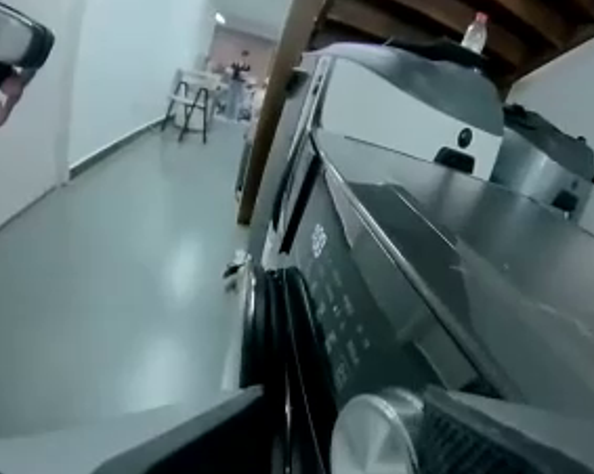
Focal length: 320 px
Where along the depth axis is the spot at pixel (110, 61), counting from the camera in cm? Answer in a sentence.

The spot at pixel (110, 61) lies at roughly 198.8 cm from the camera.

Where along the depth axis is the spot at pixel (439, 24), counting from the camera in cm? Answer in a sentence.

The spot at pixel (439, 24) lies at roughly 131.6 cm from the camera.

Where along the depth axis is the spot at pixel (586, 42), counting from the camera in cm? Answer in a sentence.

The spot at pixel (586, 42) lies at roughly 103.6 cm from the camera.

Where along the depth axis is the spot at pixel (372, 128), counting from the camera in cm? Answer in a sentence.

The spot at pixel (372, 128) lies at roughly 69.4 cm from the camera.

Where along the depth axis is the spot at pixel (588, 128), counting from the camera in cm? Answer in a sentence.

The spot at pixel (588, 128) lies at roughly 108.1 cm from the camera.

Where along the depth axis is the spot at pixel (288, 160), counting from the camera in cm? Answer in a sentence.

The spot at pixel (288, 160) lies at roughly 95.0 cm from the camera.

What's the depth of the spot at pixel (101, 233) in this frame in cm? Answer in a sentence.

The spot at pixel (101, 233) appears at a camera distance of 152.6 cm.

